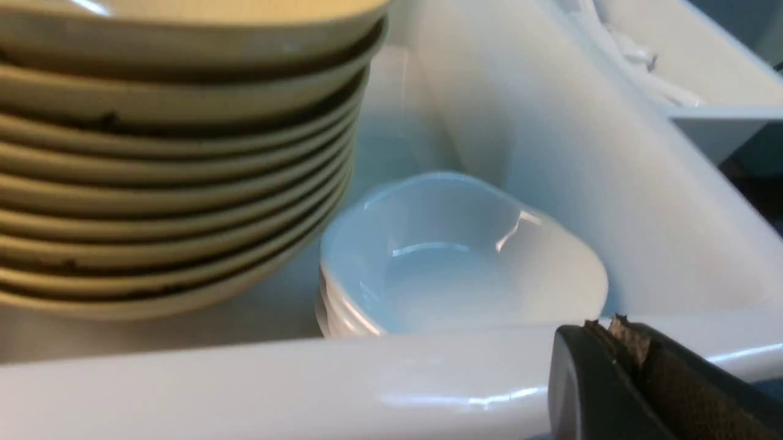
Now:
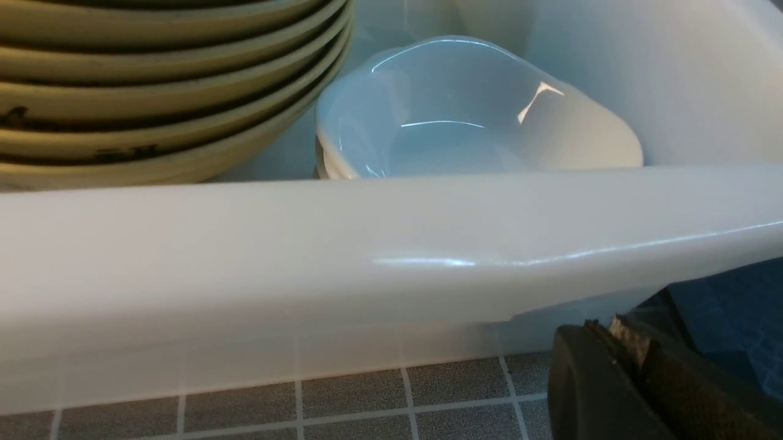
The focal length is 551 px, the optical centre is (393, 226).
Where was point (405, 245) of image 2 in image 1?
[387, 401]
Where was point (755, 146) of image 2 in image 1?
[701, 284]
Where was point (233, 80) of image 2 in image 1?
[250, 229]
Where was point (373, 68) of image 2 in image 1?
[368, 206]
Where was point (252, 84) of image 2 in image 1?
[266, 229]
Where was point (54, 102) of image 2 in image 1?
[100, 256]
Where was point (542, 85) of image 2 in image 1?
[521, 216]
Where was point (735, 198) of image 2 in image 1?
hidden
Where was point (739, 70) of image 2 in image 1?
[684, 217]
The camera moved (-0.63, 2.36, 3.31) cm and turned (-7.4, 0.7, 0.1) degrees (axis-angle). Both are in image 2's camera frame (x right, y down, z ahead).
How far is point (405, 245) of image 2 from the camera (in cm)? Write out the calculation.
In image 1: (387, 401)
Lens distortion: small
Without the rotation = (387, 401) rotated by (7.4, -0.7, -0.1) degrees = (381, 325)
Parallax in y = 325 − 245 = 80 px
Pixels from centre = 325 − 226 = 99 px
Depth = (focal length × move down − pixels from centre × move ahead) / parallax = (551 × 2.36 − 99 × 3.31) / 80 = (1300.36 − 327.69) / 80 = 972.67 / 80 = 12.2 cm
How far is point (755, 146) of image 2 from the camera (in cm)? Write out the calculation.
In image 1: (701, 284)
Lens distortion: small
Without the rotation = (701, 284) rotated by (7.4, -0.7, -0.1) degrees = (691, 212)
Parallax in y = 212 − 146 = 66 px
Pixels from centre = 212 − 226 = -14 px
Depth = (focal length × move down − pixels from centre × move ahead) / parallax = (551 × 2.36 − (-14) × 3.31) / 66 = (1300.36 − (-46.34)) / 66 = 1346.7 / 66 = 20.4 cm
